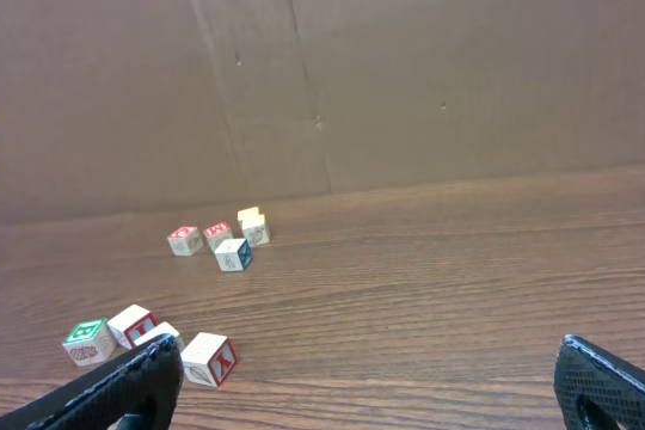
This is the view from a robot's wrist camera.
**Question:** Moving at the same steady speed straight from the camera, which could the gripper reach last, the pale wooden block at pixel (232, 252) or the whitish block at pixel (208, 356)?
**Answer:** The pale wooden block

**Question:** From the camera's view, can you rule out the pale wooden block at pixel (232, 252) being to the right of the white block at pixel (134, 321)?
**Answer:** No

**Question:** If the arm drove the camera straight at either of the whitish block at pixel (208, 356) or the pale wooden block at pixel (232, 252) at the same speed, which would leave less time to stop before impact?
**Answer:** The whitish block

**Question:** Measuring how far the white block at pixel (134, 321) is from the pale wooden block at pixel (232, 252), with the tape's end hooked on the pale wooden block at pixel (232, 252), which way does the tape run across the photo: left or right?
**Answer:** Left

